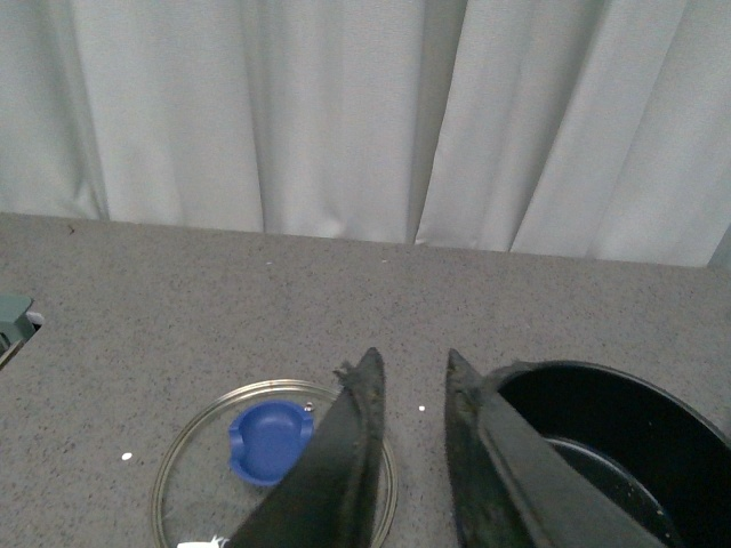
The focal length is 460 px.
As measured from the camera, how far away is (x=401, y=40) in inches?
17.31

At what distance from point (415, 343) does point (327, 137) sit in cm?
24.8

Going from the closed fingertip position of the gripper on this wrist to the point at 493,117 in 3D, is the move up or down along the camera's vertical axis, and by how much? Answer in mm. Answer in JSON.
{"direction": "up", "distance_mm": 192}

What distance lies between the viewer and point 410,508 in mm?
313

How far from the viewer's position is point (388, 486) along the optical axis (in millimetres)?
321

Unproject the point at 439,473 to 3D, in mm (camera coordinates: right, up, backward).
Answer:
(55, -142, -336)

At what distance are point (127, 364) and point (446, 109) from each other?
0.406 meters

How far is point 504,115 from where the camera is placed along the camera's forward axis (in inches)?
19.02

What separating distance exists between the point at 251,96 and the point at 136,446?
365 mm

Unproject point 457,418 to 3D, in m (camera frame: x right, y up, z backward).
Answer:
(0.018, -0.027, -0.089)

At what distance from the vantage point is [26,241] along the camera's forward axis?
0.539 m

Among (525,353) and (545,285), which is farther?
(545,285)

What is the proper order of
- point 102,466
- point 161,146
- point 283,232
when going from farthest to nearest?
point 283,232, point 161,146, point 102,466

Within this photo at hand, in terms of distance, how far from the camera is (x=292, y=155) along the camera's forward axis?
53.0 centimetres

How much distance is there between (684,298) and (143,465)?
593 millimetres

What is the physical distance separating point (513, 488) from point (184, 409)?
35.1 cm

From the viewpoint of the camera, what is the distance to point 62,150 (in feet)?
1.770

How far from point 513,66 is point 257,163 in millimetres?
300

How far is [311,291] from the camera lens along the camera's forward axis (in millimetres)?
499

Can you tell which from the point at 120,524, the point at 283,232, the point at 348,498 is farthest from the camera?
the point at 283,232

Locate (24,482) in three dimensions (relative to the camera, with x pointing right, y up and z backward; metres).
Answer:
(-0.233, -0.138, -0.310)

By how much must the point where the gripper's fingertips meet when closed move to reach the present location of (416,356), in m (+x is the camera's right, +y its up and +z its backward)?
(0.038, -0.053, -0.329)

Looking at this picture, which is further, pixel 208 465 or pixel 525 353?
pixel 525 353

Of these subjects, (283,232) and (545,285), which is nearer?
(545,285)

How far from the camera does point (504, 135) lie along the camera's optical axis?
501 mm

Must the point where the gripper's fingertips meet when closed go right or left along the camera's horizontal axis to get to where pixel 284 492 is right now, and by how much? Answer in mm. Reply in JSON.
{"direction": "left", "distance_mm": 21}

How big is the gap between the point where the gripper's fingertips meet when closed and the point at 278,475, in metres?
0.211
